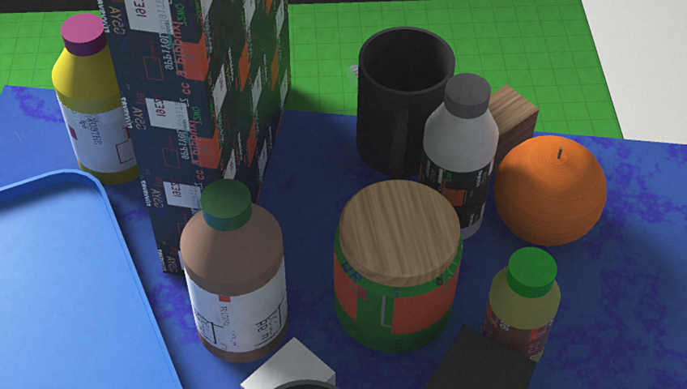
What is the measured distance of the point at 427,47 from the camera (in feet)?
2.501

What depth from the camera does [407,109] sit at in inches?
28.50

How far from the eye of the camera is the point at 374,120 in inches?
29.38

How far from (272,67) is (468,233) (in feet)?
0.637

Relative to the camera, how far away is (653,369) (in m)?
0.683

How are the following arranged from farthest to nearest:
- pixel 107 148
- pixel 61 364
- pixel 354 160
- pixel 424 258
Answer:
pixel 354 160 > pixel 107 148 > pixel 61 364 > pixel 424 258

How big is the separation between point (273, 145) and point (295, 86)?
71mm

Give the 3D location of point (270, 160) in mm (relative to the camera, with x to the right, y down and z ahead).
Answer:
(-59, -27, 795)

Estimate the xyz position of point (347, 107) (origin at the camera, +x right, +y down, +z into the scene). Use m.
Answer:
(0.003, -0.073, 0.833)

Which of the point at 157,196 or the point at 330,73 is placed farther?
the point at 330,73

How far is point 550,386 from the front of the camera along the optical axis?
67.4cm

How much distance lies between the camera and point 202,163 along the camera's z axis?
0.616 metres

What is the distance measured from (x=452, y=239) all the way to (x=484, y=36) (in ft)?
1.030

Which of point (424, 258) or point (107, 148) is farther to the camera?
point (107, 148)

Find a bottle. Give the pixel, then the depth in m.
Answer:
(523, 302), 0.624 m

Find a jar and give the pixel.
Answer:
(396, 265)

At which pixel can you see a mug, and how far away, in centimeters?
[394, 109], 72.6 centimeters

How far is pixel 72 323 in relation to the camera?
697 mm

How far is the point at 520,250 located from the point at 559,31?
0.333m

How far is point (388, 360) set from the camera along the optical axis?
68.5 centimetres
